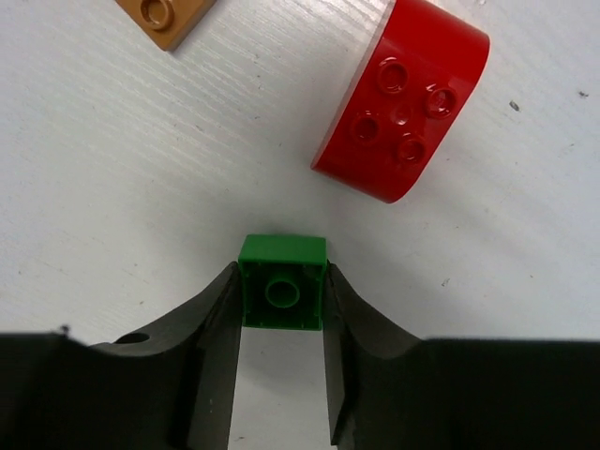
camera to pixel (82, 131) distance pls 13.4 centimetres
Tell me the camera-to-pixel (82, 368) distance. 3.8 centimetres
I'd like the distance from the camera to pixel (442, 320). 16.7 centimetres
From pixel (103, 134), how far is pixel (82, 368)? 11.9 centimetres
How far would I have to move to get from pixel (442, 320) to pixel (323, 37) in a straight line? 12.8 centimetres
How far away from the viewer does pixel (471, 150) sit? 13.2 centimetres
